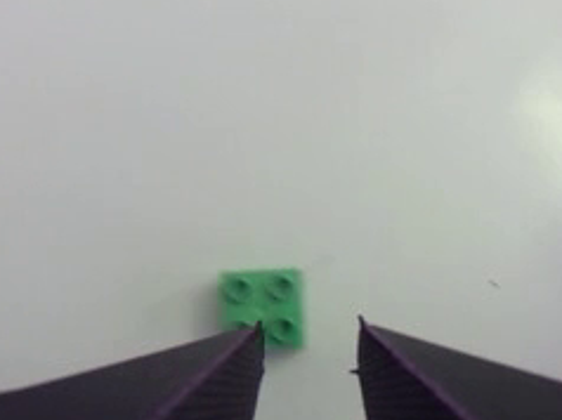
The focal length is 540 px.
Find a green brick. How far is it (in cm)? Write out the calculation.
Position in the image: (260, 293)
Edge pixels: (220, 309), (301, 309)
Size in the image = 301 − 220 = 81 px
Physical size ≈ 3.1 cm
Depth = focal length × physical size / size in the image = 540 × 3.1 / 81 = 20.7 cm
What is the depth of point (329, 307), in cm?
21.9
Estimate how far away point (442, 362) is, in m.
0.084
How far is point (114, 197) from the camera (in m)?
0.229
